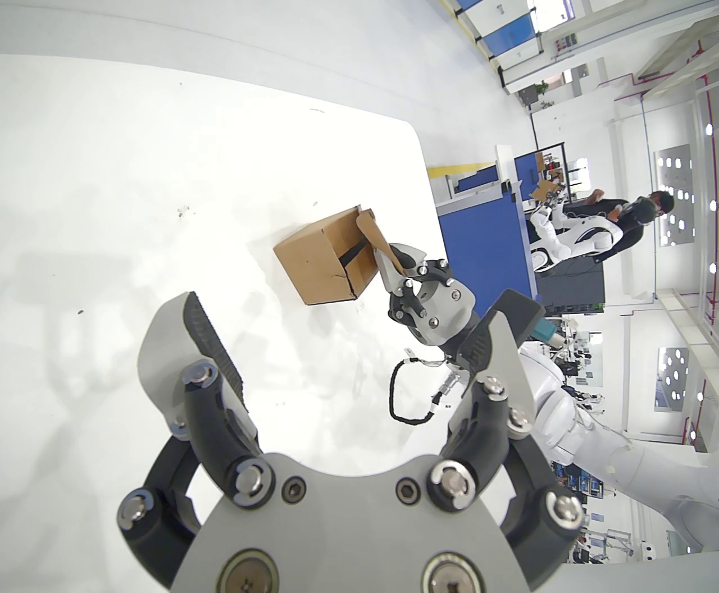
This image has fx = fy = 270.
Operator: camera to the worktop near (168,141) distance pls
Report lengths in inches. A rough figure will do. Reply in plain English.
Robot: Approximately 9 in.
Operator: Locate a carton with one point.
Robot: (325,263)
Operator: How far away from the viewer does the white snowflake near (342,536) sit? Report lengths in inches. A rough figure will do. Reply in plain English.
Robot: This image doesn't seem to have a white snowflake in it.
